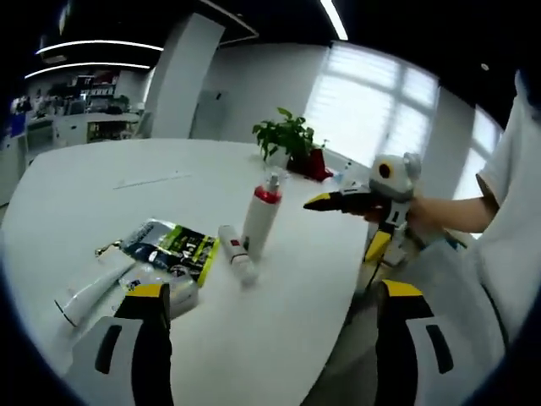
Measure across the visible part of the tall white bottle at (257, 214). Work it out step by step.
Real size ≈ 4.2 cm
Opposite edges: (248, 211), (273, 220)
Apparent size = √((273 - 248)² + (220 - 211)²) = 27 px
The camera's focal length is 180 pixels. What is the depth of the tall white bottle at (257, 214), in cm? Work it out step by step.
Distance from the camera = focal length · real size / apparent size = 180 · 4.2 / 27 = 28.0 cm
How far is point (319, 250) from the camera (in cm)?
41.1
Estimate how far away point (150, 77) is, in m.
3.447
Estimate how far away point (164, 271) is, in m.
0.218
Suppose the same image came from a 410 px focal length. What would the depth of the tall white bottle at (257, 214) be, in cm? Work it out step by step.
Distance from the camera = focal length · real size / apparent size = 410 · 4.2 / 27 = 63.8 cm
